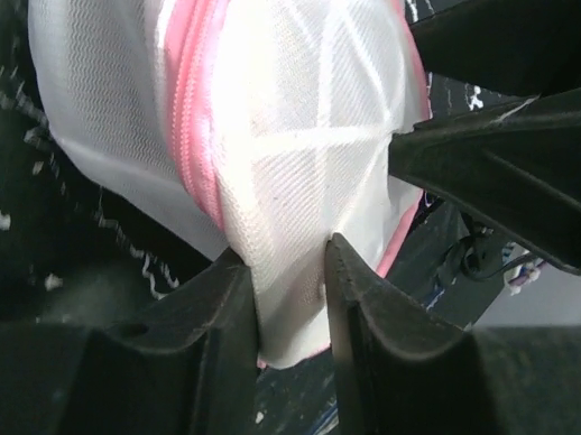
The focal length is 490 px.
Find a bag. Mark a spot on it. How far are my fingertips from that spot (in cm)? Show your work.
Where the fingertips would meet: pixel (293, 241), depth ≈ 14.9 cm
Bag: pixel (228, 66), depth ≈ 10.7 cm
Ahead = object depth - fingertip depth = 10.7 - 14.9 = -4.2 cm
Right of the fingertips ≈ -1.4 cm
Down from the fingertips ≈ -4.4 cm
Distance = sqrt(ahead^2 + right^2 + down^2) = sqrt((-4.2)^2 + (-1.4)^2 + (-4.4)^2) = 6.2 cm
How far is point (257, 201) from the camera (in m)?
0.116
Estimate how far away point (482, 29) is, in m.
0.211
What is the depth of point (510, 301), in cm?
46.8
